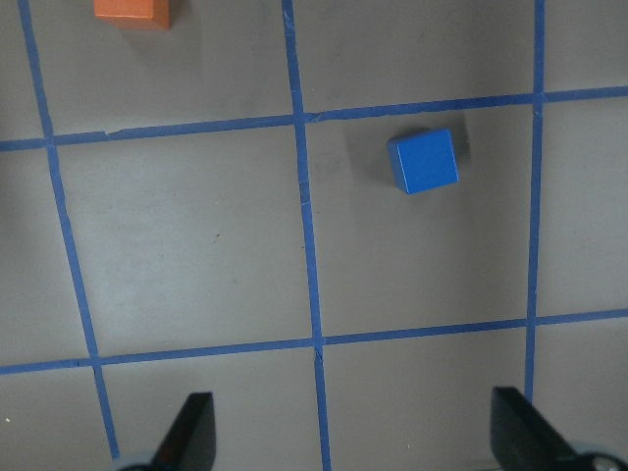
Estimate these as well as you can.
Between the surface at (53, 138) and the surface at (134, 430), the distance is 33.1 cm.
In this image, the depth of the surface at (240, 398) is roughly 51.6 cm.
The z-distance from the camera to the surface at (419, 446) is 53.8 cm.
